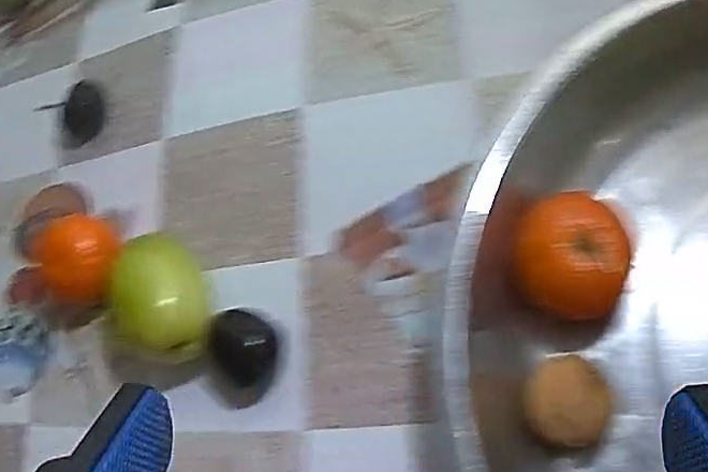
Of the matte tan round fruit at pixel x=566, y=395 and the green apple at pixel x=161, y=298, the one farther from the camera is the green apple.
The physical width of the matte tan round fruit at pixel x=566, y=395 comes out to 2.5 centimeters.
